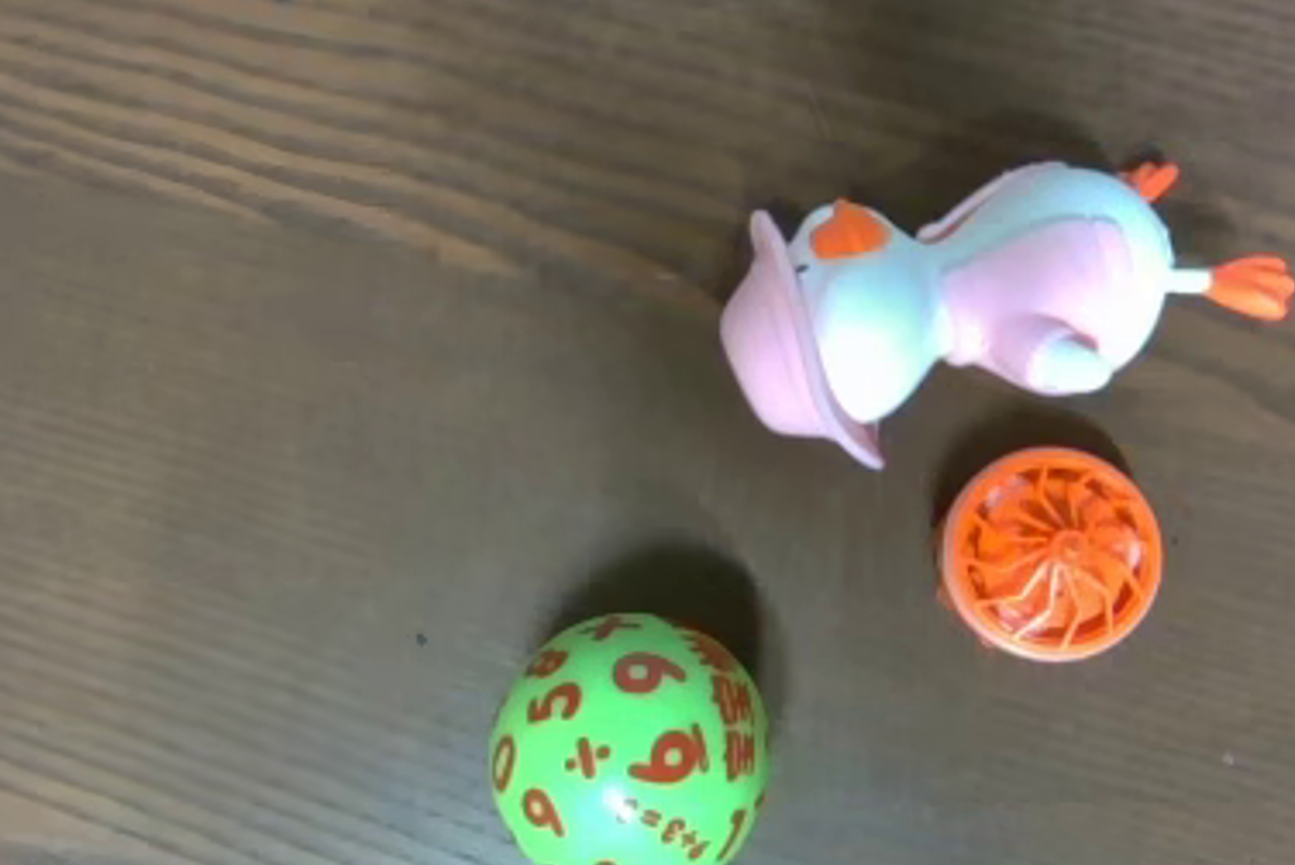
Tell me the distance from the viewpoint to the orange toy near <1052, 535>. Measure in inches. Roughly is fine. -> 11 in
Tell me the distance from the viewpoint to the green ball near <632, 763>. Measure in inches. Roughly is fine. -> 9 in
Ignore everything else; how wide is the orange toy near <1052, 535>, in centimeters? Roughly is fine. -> 5 cm
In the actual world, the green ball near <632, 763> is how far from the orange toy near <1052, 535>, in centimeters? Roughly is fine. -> 12 cm
